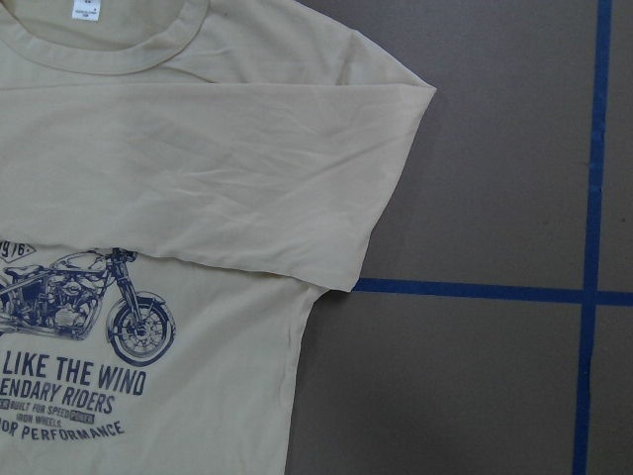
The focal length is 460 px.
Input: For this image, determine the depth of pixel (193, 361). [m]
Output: It's roughly 0.329 m from the lens.
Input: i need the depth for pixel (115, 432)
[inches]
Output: Maybe 13.2 in.
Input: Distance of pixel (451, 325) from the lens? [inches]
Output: About 13.1 in.
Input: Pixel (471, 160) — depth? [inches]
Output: I'd estimate 13.1 in.
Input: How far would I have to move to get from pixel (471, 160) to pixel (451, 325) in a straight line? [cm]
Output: Approximately 12.1 cm.
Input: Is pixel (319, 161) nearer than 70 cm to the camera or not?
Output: Yep.
